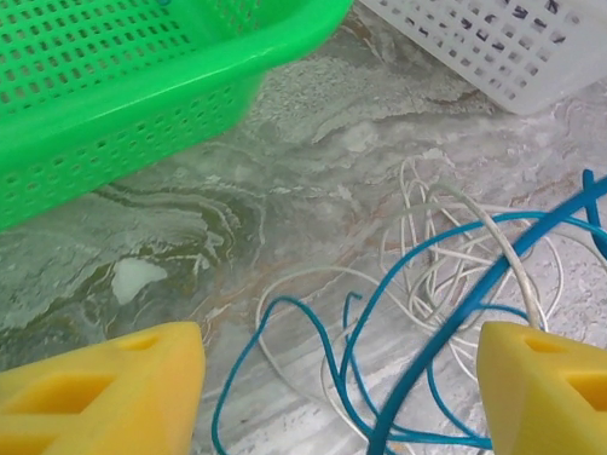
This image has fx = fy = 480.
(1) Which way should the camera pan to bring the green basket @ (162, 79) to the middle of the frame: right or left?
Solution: left
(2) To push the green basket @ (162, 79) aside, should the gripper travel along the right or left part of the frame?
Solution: left
